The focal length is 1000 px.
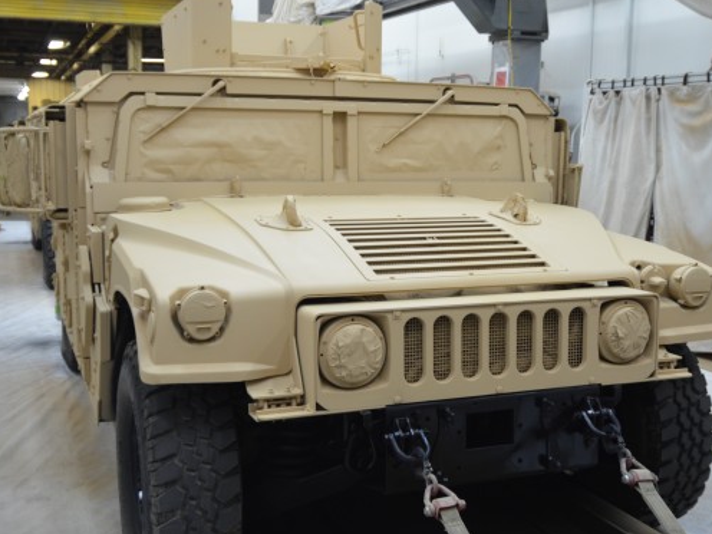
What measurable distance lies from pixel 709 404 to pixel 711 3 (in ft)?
12.4

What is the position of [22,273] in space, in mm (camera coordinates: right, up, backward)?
(-3819, -74, -11510)

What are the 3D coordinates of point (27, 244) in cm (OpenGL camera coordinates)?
(-460, 31, -1412)

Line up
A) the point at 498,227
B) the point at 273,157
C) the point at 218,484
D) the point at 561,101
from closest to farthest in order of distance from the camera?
the point at 218,484, the point at 498,227, the point at 273,157, the point at 561,101

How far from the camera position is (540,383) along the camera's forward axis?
3.35 meters

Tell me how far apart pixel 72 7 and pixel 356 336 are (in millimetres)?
15244

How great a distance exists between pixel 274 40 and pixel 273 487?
346cm

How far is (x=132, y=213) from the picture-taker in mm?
4166

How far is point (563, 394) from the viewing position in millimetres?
3429

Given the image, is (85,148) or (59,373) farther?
(59,373)

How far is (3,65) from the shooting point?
31.3m

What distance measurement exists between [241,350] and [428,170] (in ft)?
6.82

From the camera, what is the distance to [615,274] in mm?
3640

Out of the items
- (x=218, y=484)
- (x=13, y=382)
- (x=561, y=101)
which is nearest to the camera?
(x=218, y=484)

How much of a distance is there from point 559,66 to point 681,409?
26.2 ft

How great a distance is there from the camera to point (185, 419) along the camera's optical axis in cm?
329

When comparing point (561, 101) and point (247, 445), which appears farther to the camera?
point (561, 101)

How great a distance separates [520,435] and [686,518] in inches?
58.6

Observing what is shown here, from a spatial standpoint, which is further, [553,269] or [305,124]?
[305,124]

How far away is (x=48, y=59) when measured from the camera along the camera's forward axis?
29285mm

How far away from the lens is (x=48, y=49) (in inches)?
1044

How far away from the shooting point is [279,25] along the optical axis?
630cm

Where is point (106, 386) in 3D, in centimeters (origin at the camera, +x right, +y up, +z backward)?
(-101, -49, -409)
